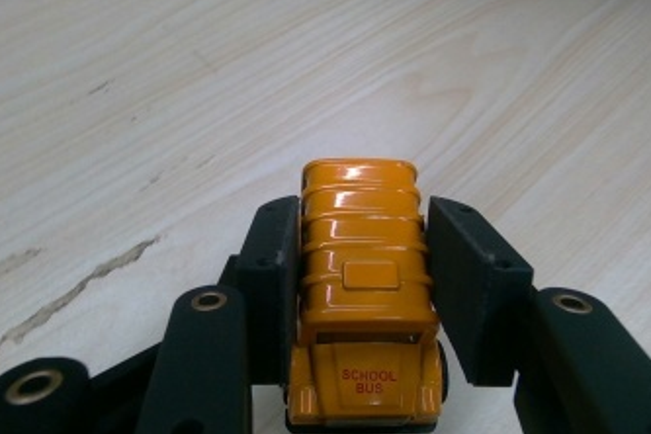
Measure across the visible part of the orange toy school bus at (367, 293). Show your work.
Real size ~ 2.5 cm
Endpoints: (300, 293), (429, 293)
Size in the image = 429 - 300 = 129 px
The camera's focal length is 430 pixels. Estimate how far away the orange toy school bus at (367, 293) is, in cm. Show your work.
Distance from the camera = focal length * real size / size in the image = 430 * 2.5 / 129 = 8.3 cm
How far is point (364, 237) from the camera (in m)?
0.09
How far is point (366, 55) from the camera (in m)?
0.20
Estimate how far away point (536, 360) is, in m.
0.07
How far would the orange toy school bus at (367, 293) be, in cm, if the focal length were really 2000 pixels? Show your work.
Distance from the camera = focal length * real size / size in the image = 2000 * 2.5 / 129 = 38.8 cm
